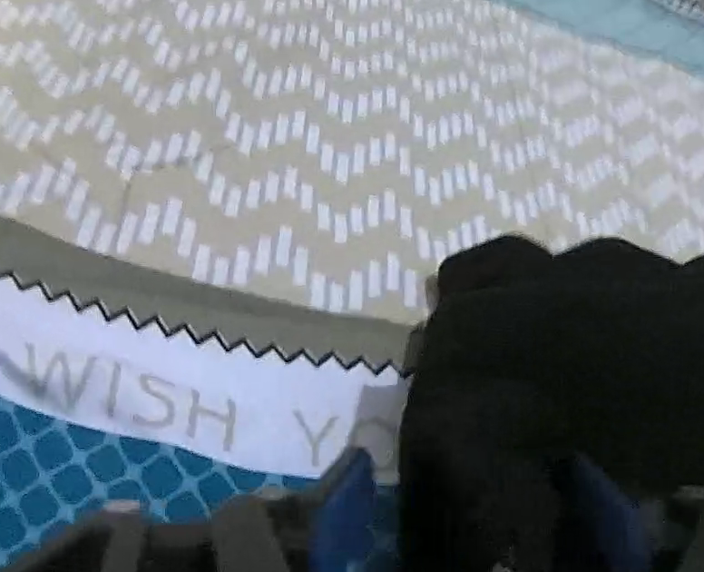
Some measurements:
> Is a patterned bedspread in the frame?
yes
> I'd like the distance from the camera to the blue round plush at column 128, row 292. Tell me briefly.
I can't tell, because I don't see any blue round plush.
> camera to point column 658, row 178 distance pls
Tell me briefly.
Point column 658, row 178 lies at roughly 320 mm from the camera.
